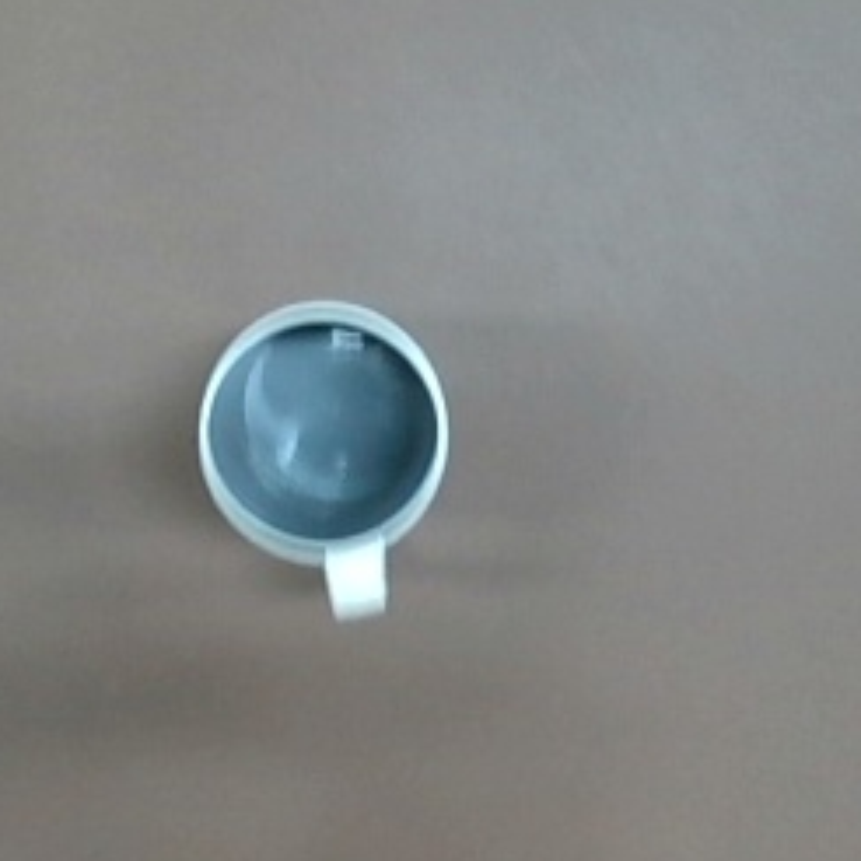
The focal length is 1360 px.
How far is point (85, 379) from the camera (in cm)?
54.0
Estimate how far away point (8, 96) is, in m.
0.520
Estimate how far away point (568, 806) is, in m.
0.569
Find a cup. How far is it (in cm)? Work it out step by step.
Pixel: (323, 435)
Edges: (205, 398), (432, 498)
Span in pixels = sqrt((432 - 205)**2 + (498 - 398)**2) = 248 px
Real span ~ 9.1 cm
Depth = focal length * real span / span in pixels = 1360 * 9.1 / 248 = 49.9 cm
